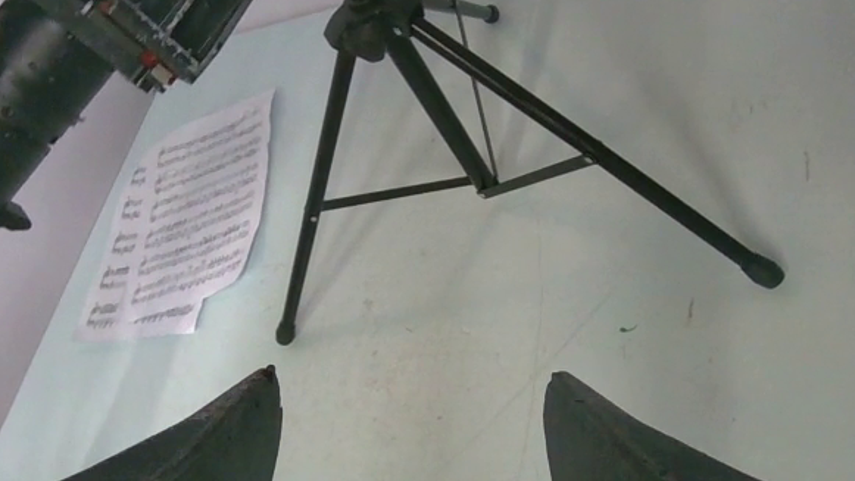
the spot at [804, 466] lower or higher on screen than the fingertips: Lower
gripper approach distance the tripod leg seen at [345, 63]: 11.9 inches
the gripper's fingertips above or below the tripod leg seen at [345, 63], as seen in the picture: Below
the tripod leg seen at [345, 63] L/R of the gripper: Left
